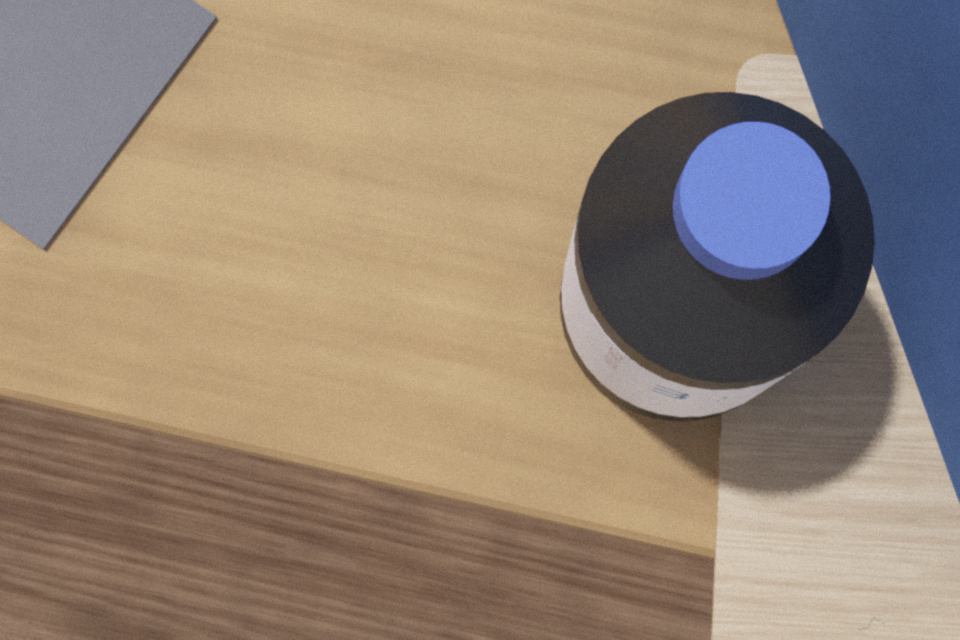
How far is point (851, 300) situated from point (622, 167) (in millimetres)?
58

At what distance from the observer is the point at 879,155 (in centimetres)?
44.2

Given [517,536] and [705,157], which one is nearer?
[705,157]

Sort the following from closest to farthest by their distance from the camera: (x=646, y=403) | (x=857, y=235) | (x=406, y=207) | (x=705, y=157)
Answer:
(x=705, y=157)
(x=857, y=235)
(x=646, y=403)
(x=406, y=207)

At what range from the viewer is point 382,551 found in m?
1.351

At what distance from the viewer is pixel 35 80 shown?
488mm

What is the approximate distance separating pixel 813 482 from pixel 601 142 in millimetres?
112

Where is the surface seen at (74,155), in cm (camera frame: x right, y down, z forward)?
(-11.4, -4.6, 48.5)

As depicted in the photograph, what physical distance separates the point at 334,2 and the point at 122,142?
0.073 meters

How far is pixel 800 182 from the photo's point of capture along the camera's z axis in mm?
344

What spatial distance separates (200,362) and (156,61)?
8.7 centimetres

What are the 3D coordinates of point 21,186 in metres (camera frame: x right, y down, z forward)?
(-0.129, -0.038, 0.483)

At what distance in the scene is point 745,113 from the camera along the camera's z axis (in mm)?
378

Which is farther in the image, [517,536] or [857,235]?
[517,536]

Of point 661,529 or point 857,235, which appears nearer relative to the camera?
point 857,235

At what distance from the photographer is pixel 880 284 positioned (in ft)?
1.568

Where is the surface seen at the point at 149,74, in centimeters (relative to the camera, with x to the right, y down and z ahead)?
(-9.4, -7.0, 48.8)

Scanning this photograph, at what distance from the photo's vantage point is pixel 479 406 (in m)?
0.476

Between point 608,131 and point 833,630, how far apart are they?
5.97 inches

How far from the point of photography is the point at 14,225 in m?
0.482

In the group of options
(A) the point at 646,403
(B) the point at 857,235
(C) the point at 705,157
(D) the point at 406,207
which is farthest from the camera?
(D) the point at 406,207

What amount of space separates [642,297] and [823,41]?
125 mm

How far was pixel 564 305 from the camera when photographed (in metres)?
0.453
